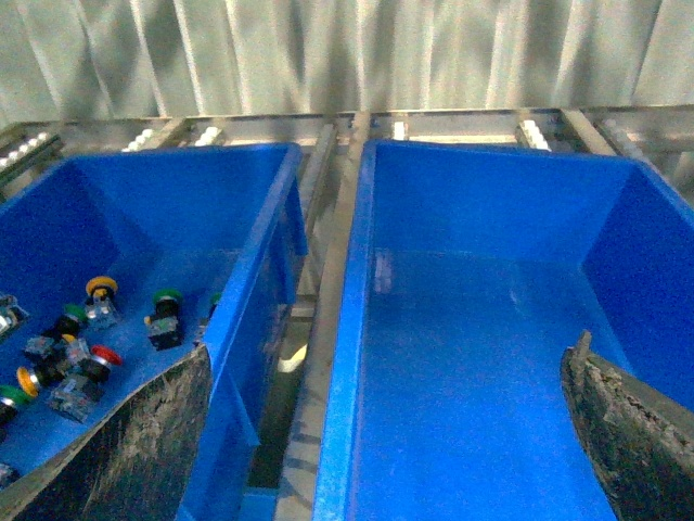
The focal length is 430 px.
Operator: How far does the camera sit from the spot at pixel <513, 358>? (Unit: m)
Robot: Maybe 0.502 meters.
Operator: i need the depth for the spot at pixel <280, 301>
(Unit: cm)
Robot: Around 49.5 centimeters.
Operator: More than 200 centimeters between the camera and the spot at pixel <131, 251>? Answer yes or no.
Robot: No
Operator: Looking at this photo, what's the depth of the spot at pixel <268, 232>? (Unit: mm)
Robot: I'd say 421 millimeters.
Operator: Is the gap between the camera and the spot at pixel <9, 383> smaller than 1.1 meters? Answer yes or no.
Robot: Yes
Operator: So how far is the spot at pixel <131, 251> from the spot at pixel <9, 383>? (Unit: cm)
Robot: Around 26.7 centimeters.
